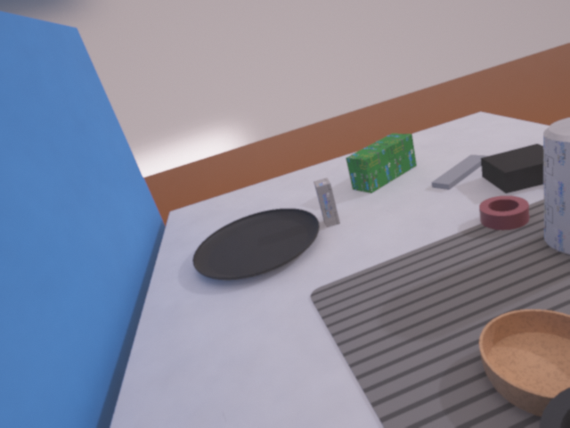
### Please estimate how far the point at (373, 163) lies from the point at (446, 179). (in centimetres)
11.2

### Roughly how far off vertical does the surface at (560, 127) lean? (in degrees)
90

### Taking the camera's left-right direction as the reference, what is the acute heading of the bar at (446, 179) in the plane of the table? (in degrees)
38

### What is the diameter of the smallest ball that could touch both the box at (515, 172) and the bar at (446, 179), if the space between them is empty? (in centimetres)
2.2

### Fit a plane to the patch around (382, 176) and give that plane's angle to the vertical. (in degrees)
0

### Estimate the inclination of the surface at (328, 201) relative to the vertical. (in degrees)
0

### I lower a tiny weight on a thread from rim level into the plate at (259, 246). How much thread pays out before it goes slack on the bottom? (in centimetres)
1.2

